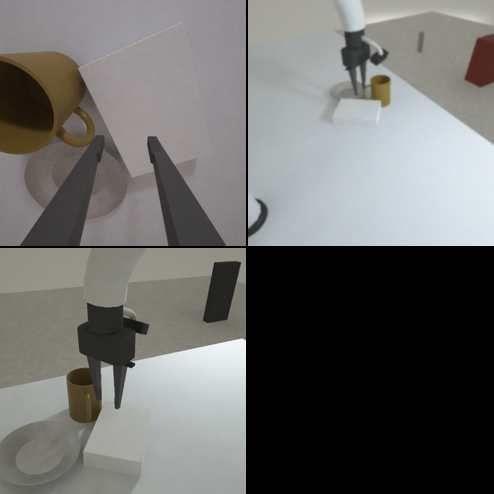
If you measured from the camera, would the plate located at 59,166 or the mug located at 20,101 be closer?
the mug
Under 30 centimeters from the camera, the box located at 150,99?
yes
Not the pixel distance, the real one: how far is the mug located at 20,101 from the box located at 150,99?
15.8 centimeters
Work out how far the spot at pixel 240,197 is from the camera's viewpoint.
31.5 centimeters
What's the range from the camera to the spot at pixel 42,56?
15.5 centimeters
